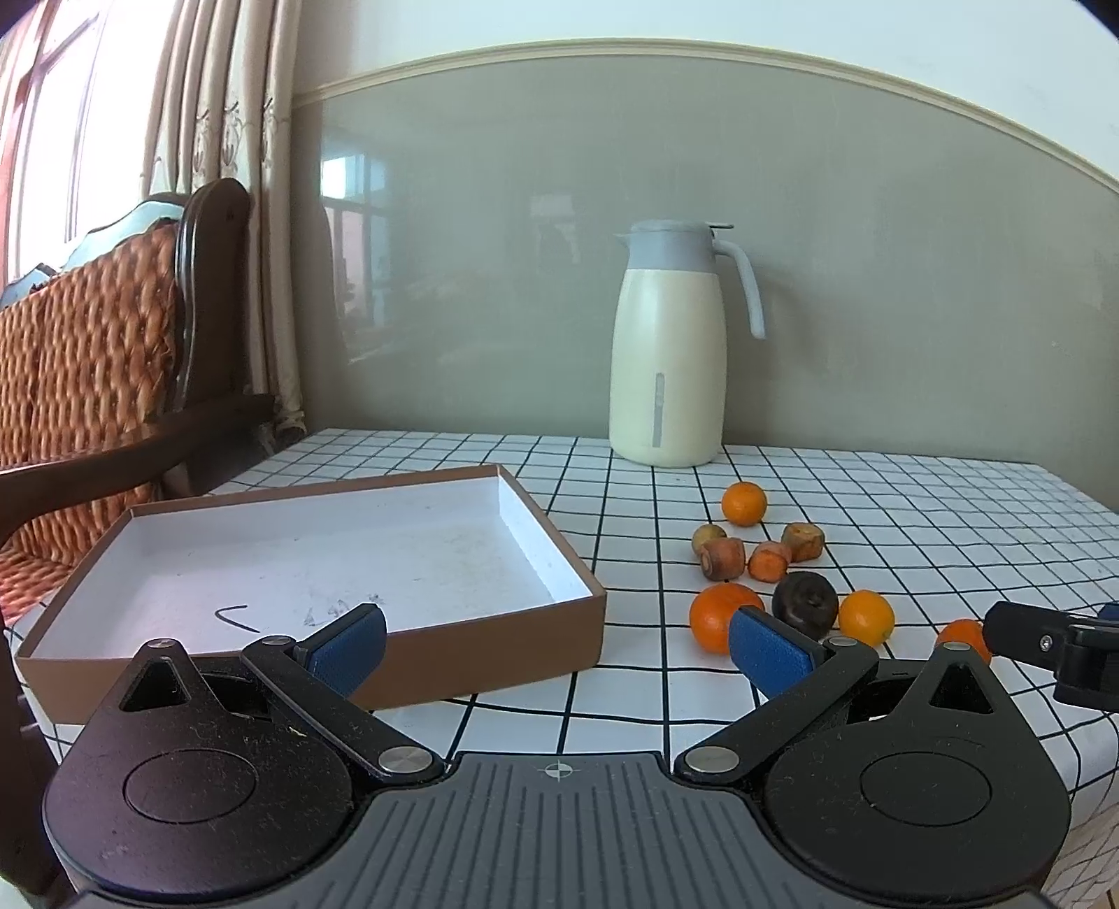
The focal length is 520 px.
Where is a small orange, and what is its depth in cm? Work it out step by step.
Location: (708, 617)
Endpoints: (698, 643), (743, 585)
Apparent size = sqrt((743 - 698)^2 + (643 - 585)^2) = 73 px
Real size: about 3.9 cm
Distance = focal length * real size / apparent size = 520 * 3.9 / 73 = 27.8 cm
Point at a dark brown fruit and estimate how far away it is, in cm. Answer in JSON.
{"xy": [806, 600], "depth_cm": 27.4}
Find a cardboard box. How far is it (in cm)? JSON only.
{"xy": [440, 544], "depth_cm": 38.9}
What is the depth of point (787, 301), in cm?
60.9
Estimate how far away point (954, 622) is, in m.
0.225
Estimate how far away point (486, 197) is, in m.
0.623
